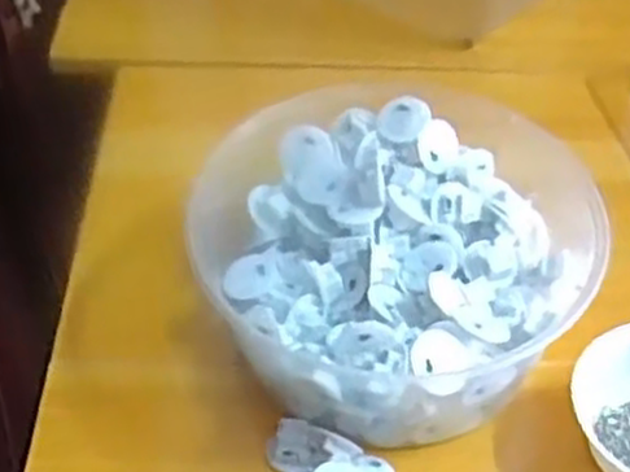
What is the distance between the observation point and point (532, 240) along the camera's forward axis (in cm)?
59.3

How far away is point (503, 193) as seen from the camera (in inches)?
23.12

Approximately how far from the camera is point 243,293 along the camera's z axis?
1.852 feet

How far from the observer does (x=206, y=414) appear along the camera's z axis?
565 millimetres

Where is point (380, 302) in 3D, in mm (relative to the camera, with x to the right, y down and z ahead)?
(37, 37, 544)

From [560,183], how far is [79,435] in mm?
313

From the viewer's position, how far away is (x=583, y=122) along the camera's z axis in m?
0.732

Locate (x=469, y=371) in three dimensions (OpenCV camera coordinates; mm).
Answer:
(81, 70, 503)

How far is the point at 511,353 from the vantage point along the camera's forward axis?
50.7 centimetres

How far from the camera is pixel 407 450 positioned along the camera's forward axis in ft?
1.773

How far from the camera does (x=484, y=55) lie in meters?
0.812

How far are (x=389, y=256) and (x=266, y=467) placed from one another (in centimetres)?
13.9

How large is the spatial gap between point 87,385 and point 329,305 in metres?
0.149

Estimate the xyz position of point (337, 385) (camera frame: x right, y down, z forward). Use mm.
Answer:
(12, 78, 504)

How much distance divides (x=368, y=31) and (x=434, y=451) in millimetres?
411

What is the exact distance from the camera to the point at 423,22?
0.812m
